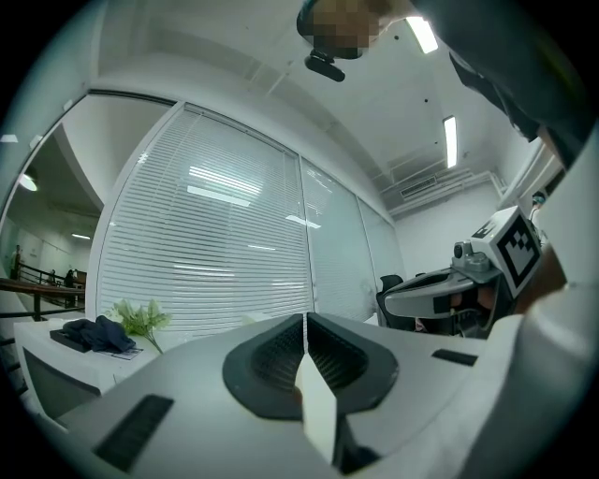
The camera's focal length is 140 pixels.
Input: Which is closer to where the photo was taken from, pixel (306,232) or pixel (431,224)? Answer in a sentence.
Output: In this photo, of pixel (306,232) and pixel (431,224), the one closer to the camera is pixel (306,232).
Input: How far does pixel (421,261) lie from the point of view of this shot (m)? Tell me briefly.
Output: The depth of pixel (421,261) is 2.93 m.
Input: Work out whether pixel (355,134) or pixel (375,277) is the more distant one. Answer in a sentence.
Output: In terms of distance to the camera, between pixel (355,134) and pixel (375,277) the larger belongs to pixel (355,134).
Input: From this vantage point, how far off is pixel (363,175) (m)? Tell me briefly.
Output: The distance from the camera to pixel (363,175) is 2.70 m.
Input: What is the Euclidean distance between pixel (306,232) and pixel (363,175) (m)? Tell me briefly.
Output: Pixel (306,232) and pixel (363,175) are 2.50 m apart.
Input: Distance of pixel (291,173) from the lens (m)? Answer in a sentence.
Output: By my estimate, pixel (291,173) is 1.13 m from the camera.
